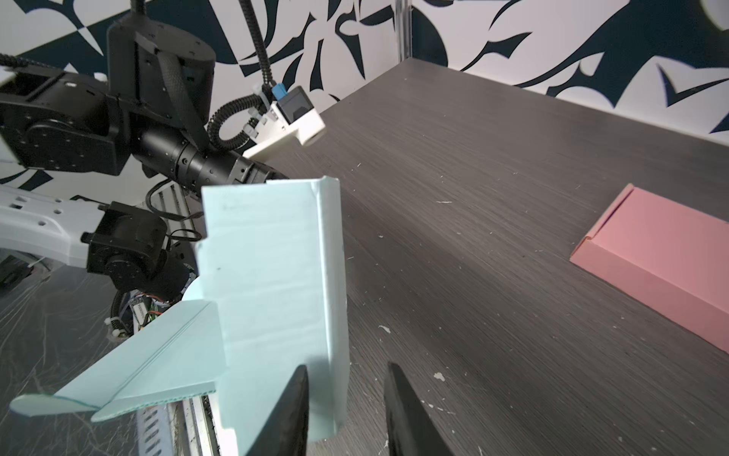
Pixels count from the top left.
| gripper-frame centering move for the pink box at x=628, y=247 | right: 292 mm / down: 48 mm |
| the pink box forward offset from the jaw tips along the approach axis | 173 mm |
